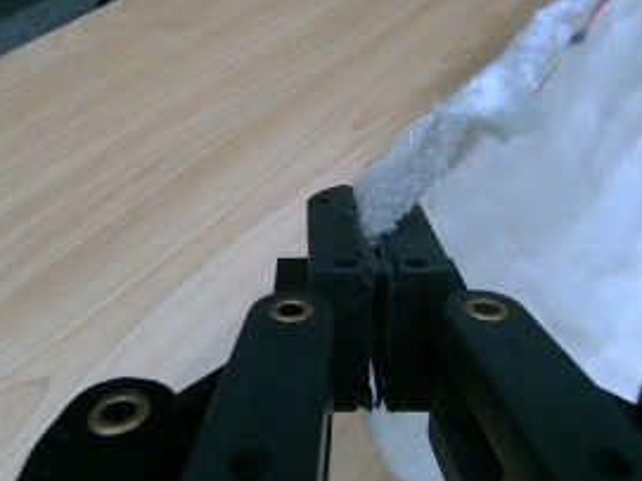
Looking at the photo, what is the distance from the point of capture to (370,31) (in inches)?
12.08

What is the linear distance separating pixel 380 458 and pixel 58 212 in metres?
0.170

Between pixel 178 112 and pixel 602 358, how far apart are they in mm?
221

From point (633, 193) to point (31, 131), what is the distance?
28.3cm

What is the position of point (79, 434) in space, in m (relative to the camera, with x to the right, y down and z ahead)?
(-0.027, 0.022, 0.058)

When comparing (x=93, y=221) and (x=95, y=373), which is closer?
(x=95, y=373)

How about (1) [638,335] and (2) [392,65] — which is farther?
(2) [392,65]

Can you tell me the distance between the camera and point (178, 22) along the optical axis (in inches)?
12.15

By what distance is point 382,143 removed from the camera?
0.832 feet

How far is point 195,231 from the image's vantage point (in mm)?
222

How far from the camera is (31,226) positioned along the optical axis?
0.222m

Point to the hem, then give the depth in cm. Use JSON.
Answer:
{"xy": [415, 174], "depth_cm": 9.6}

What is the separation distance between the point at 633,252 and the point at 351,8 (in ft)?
0.707

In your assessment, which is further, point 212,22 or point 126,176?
point 212,22

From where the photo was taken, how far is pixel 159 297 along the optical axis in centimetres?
20.3

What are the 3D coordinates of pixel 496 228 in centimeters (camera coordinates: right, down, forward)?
(6.7, -0.4, 19.5)

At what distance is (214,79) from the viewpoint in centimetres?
27.9

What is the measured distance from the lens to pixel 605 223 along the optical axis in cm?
21.4
